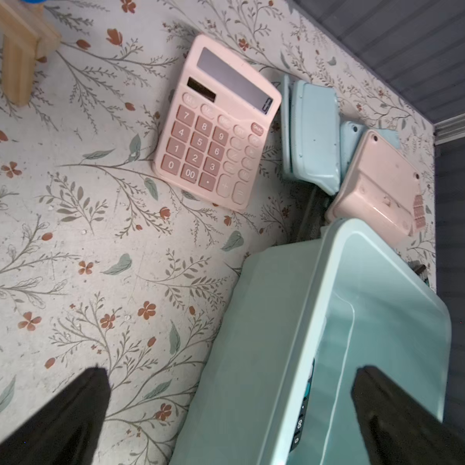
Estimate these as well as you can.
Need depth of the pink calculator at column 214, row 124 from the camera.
About 28.7 cm

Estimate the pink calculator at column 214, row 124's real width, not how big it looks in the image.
About 11.9 cm

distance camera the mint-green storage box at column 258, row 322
About 23.0 cm

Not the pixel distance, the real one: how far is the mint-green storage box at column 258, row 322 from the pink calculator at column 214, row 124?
About 19.8 cm

